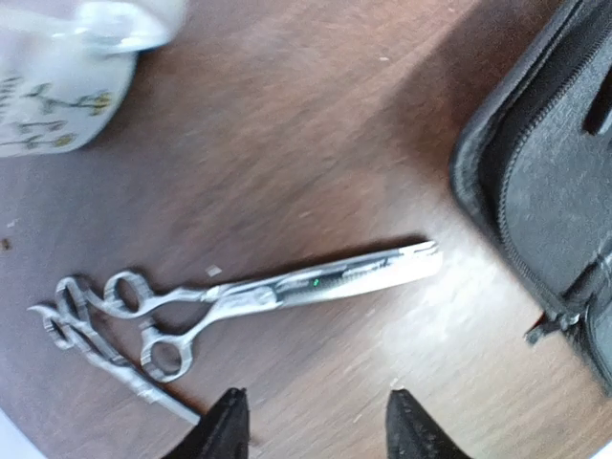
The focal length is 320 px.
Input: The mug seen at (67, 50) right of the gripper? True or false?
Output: False.
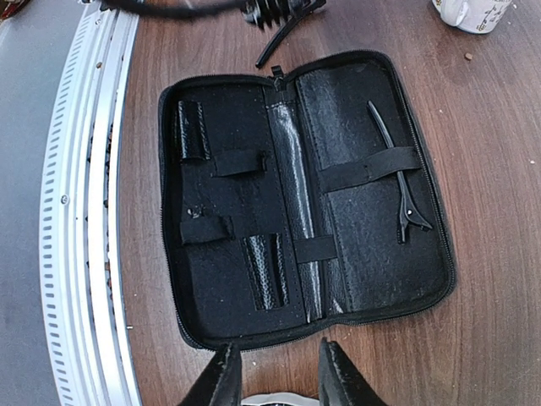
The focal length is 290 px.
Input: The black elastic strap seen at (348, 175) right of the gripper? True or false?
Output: True.
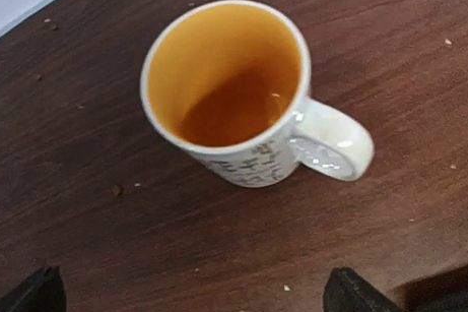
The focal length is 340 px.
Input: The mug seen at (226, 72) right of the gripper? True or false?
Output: True.
